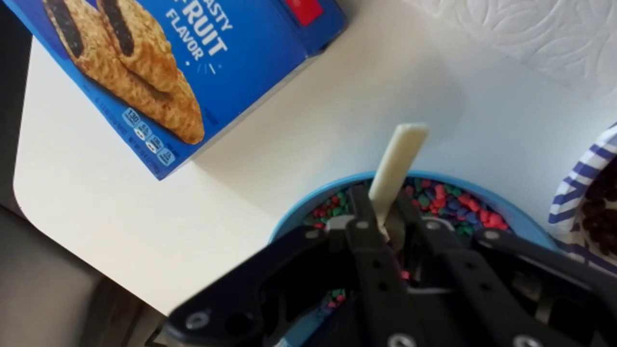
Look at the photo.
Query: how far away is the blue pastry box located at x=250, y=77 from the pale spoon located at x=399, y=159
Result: 10.7 cm
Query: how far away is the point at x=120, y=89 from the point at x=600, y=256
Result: 32.3 cm
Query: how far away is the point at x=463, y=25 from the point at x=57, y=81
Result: 31.1 cm
